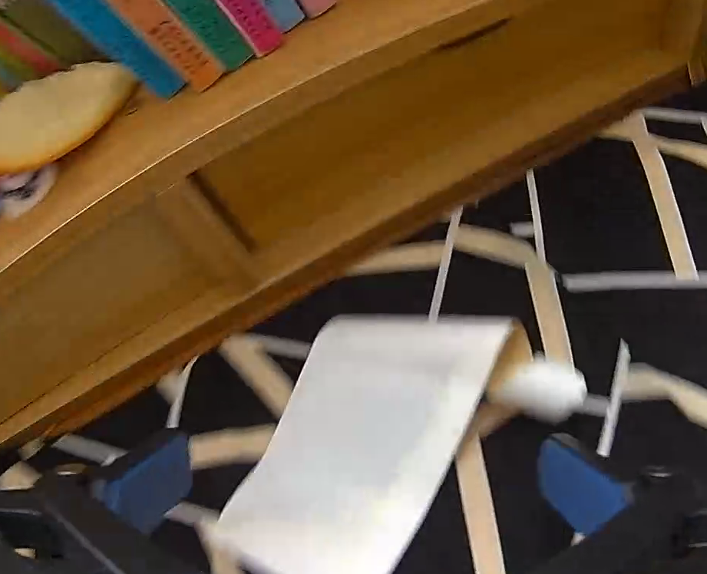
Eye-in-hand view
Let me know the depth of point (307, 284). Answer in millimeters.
229

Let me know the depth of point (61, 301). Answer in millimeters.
194

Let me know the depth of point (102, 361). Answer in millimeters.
224

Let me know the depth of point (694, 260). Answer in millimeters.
187

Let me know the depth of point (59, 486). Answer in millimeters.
80

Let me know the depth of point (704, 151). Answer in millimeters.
203

